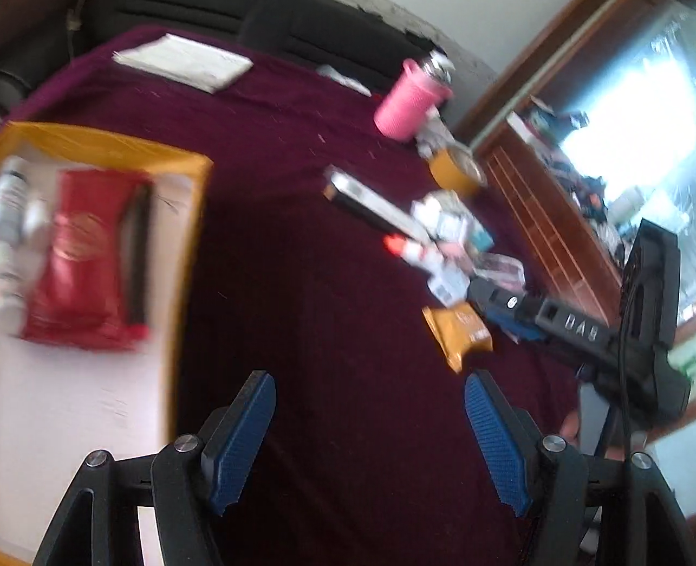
Q: Which sits in front relative to the camera, the surface at (600, 346) or the surface at (343, 377)?
A: surface at (600, 346)
Q: Depth reading at the red pouch at (86, 259) in inches? Leave out the unit.
A: 6.7
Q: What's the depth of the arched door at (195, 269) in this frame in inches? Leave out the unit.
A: not in view
Q: Do you see an orange packet anywhere?
A: yes
Q: What's the z-distance of the maroon cloth at (312, 305) from the camera in inches? Leave out the unit.
A: 11.2
